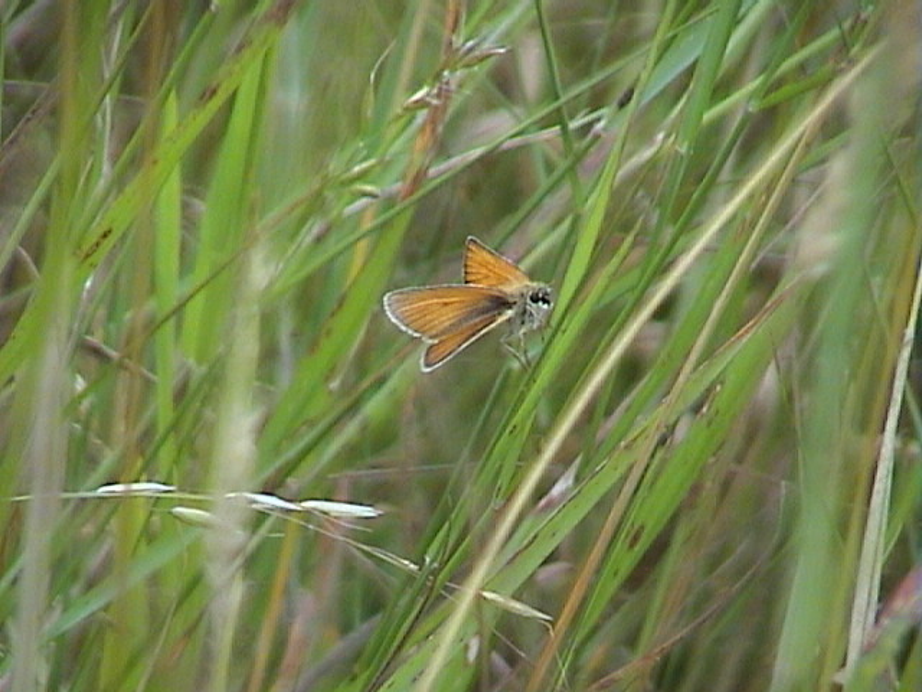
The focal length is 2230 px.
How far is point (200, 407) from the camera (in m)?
0.212
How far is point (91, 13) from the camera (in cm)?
17.3
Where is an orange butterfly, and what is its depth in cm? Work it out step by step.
Position in the image: (470, 304)
Edge pixels: (396, 325), (546, 284)
Apparent size = sqrt((546 - 396)^2 + (325 - 284)^2) = 156 px
True size ≈ 1.6 cm
Depth = focal length * true size / apparent size = 2230 * 1.6 / 156 = 22.9 cm
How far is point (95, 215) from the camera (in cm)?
20.9
